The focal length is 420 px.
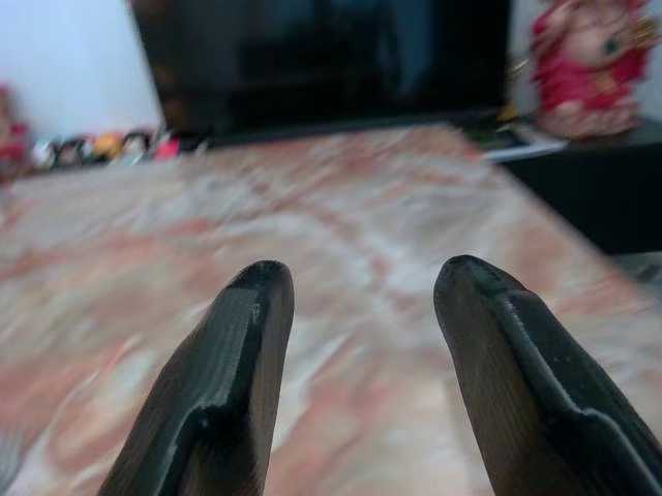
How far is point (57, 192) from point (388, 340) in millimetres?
774

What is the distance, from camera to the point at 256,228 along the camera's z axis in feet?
1.56

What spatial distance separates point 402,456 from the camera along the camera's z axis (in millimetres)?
218

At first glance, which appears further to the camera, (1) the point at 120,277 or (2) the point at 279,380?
(1) the point at 120,277

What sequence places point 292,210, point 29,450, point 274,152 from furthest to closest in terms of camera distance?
point 274,152 > point 292,210 > point 29,450

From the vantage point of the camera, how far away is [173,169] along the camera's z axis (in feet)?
2.60

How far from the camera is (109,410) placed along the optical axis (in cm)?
26.9

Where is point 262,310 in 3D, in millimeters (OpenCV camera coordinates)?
(-12, 10, 72)

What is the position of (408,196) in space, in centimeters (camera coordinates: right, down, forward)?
(8.7, -6.4, 50.3)

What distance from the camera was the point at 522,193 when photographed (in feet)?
1.56

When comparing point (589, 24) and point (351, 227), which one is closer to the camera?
point (351, 227)

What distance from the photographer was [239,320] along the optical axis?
0.07m

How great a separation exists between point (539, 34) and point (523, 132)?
24.9 centimetres

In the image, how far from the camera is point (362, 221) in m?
0.46

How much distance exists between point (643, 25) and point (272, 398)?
1.35 m

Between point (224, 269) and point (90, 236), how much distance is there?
0.23m

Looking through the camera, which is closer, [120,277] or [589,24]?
[120,277]

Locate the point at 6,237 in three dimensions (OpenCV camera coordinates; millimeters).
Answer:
(-438, -19, 559)

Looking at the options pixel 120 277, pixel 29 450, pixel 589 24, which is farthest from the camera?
pixel 589 24

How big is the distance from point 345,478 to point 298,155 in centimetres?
59.8

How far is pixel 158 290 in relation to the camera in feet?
1.27

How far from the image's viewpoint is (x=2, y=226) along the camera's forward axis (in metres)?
0.60

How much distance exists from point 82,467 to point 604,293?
0.36 metres
